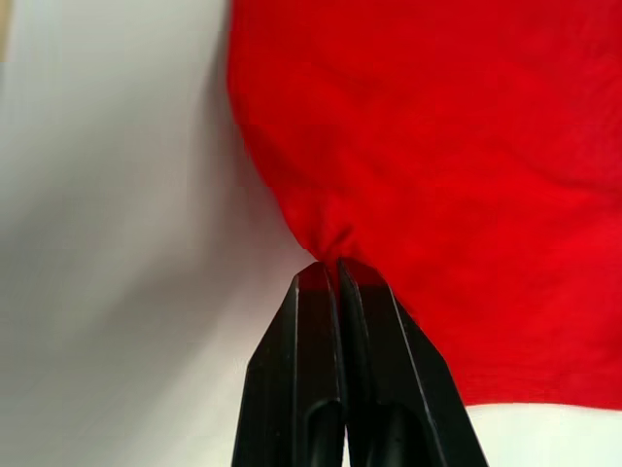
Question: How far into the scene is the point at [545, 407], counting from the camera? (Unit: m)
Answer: 0.170 metres

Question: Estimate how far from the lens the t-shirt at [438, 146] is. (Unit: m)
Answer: 0.151 metres

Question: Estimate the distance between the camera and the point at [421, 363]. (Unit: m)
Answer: 0.063 metres

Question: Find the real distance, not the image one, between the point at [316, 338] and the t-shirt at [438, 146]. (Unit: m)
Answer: 0.112 metres

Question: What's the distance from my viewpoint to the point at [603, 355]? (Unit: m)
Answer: 0.177 metres

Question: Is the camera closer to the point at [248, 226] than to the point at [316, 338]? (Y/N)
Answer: N

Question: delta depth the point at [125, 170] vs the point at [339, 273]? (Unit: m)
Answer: 0.020 metres

